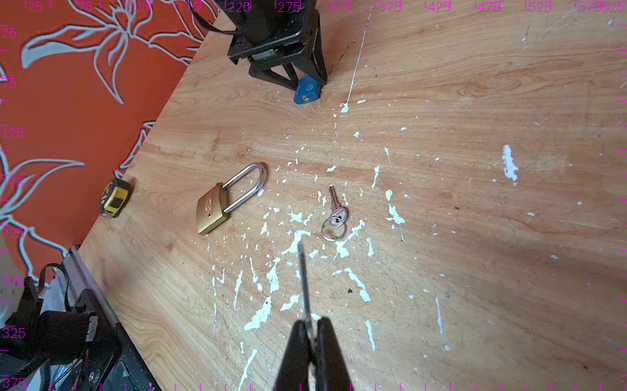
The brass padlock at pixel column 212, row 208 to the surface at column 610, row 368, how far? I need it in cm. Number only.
35.8
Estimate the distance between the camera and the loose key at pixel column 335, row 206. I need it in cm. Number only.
26.1
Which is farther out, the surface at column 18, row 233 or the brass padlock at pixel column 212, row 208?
surface at column 18, row 233
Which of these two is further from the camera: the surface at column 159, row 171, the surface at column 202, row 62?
surface at column 202, row 62
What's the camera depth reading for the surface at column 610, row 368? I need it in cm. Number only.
13.6
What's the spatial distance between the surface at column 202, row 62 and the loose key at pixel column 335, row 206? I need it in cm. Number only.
58.8
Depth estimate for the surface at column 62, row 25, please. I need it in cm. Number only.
53.8
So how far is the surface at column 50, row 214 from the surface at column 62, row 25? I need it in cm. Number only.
38.2
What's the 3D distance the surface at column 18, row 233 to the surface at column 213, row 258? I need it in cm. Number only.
53.8
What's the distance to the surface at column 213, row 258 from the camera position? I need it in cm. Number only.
33.2
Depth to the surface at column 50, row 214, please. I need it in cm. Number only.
58.2
